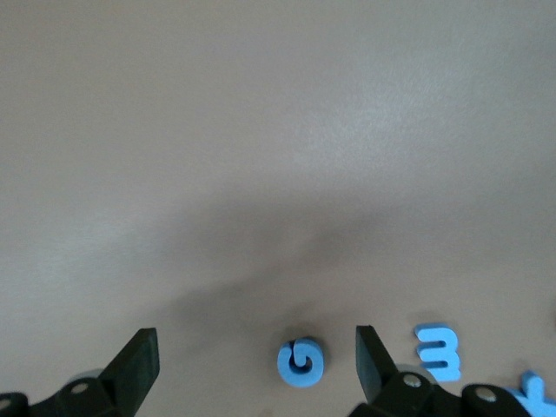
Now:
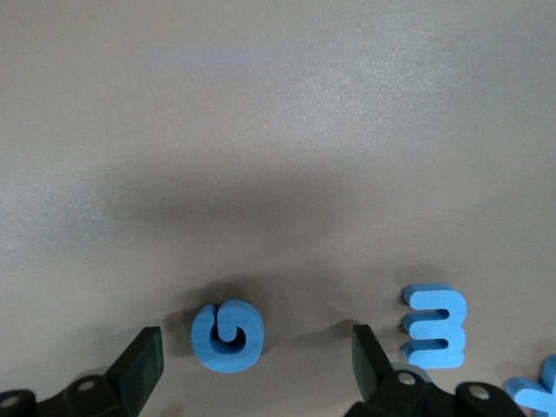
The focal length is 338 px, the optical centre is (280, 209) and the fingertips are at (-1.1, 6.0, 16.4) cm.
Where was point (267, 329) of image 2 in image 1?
[326, 356]
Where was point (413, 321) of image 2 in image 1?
[422, 349]
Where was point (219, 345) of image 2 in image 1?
[295, 369]
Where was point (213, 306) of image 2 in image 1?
[289, 343]
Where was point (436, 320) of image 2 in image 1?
[437, 348]
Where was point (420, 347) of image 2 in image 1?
[428, 366]
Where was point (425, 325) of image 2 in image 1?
[430, 351]
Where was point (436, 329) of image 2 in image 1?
[438, 354]
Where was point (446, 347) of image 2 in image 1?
[447, 367]
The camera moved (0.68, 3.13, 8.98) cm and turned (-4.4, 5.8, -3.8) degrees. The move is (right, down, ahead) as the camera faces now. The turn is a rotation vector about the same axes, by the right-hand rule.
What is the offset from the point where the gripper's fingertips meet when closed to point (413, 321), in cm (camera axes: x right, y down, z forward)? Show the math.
In image 1: (422, 349)
Lens distortion: small
With the camera's turn undone = (422, 349) rotated by (4.4, -5.8, 3.8) degrees = (372, 323)
Shift in x = 372 - 413 = -41 px
Pixels from centre = 372 - 280 = 92 px
Depth = (focal length * move right - pixels from centre * move ahead) / shift = (338 * 0.68 - 92 * 8.98) / (-41) = (229.84 - 826.16) / (-41) = -596.32 / (-41) = 14.5 cm
Right of the camera = (x - centre x) * depth / focal length = (413 - 280) * 14.5 / 338 = 5.7 cm
Down from the camera = (y - centre y) * depth / focal length = (321 - 209) * 14.5 / 338 = 4.8 cm
Offset = (right, down, depth) - fingertips = (5.7, 4.8, 14.5) - (-1.1, 6.0, 16.4) = (6.8, -1.2, -1.9) cm
Between the fingers? no
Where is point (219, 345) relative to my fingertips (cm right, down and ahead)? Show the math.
In image 1: (295, 369)
Lens distortion: small
With the camera's turn undone = (295, 369) rotated by (4.4, -5.8, 3.8) degrees = (251, 338)
Shift in x = 251 - 219 = 32 px
Pixels from centre = 251 - 280 = -29 px
Depth = (focal length * move right - pixels from centre * move ahead) / shift = (338 * 0.68 - (-29) * 8.98) / 32 = (229.84 - (-260.42)) / 32 = 490.26 / 32 = 15.3 cm
Right of the camera = (x - centre x) * depth / focal length = (219 - 280) * 15.3 / 338 = -2.8 cm
Down from the camera = (y - centre y) * depth / focal length = (345 - 209) * 15.3 / 338 = 6.2 cm
Offset = (right, down, depth) - fingertips = (-2.8, 6.2, 15.3) - (-1.1, 6.0, 16.4) = (-1.7, 0.2, -1.1) cm
Between the fingers? yes
